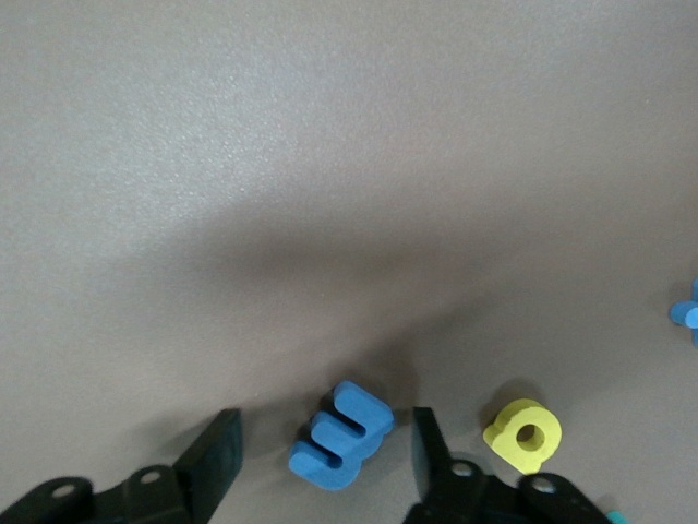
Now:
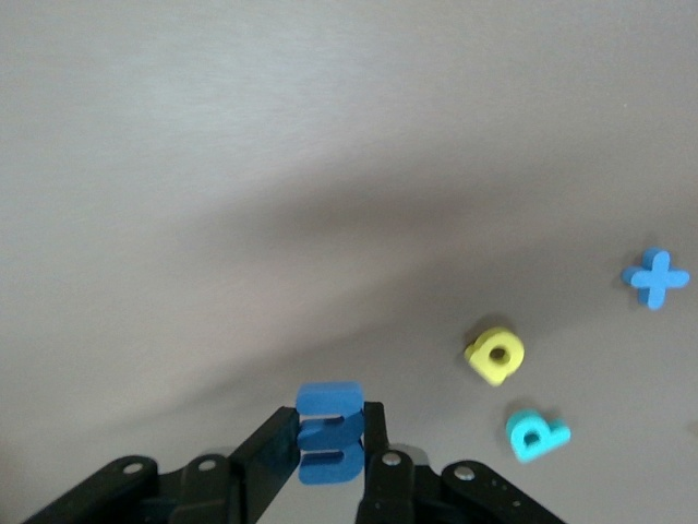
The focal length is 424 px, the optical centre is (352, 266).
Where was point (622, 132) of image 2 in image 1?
[647, 136]
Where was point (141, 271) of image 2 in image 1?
[28, 368]
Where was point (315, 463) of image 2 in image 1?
moved
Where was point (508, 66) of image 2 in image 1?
[499, 63]
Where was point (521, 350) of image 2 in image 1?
[557, 427]
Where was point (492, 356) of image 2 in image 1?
[520, 439]
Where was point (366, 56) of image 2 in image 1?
[318, 61]
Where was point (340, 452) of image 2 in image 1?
moved
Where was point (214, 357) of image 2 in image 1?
hidden
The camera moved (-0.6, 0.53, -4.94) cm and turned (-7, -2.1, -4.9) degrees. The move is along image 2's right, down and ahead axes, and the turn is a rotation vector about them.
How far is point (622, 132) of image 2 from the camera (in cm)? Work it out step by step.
In image 1: (647, 136)
Lens distortion: small
With the camera's turn undone = (647, 136) rotated by (7, 2.1, 4.9) degrees = (698, 101)
Parallax in x = 698 - 622 = 76 px
Pixels from centre = 698 - 352 = 346 px
Depth = (focal length * move right - pixels from centre * move ahead) / parallax = (424 * (-0.6) - 346 * (-4.94)) / 76 = (-254.4 - (-1709.24)) / 76 = 1454.84 / 76 = 19.1 cm
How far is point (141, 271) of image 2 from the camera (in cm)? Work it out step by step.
In image 1: (28, 368)
Lens distortion: small
With the camera's turn undone = (28, 368) rotated by (7, 2.1, 4.9) degrees = (52, 287)
Parallax in x = 52 - 141 = -89 px
Pixels from centre = 52 - 352 = -300 px
Depth = (focal length * move right - pixels from centre * move ahead) / parallax = (424 * (-0.6) - (-300) * (-4.94)) / (-89) = (-254.4 - 1482) / (-89) = -1736.4 / (-89) = 19.5 cm
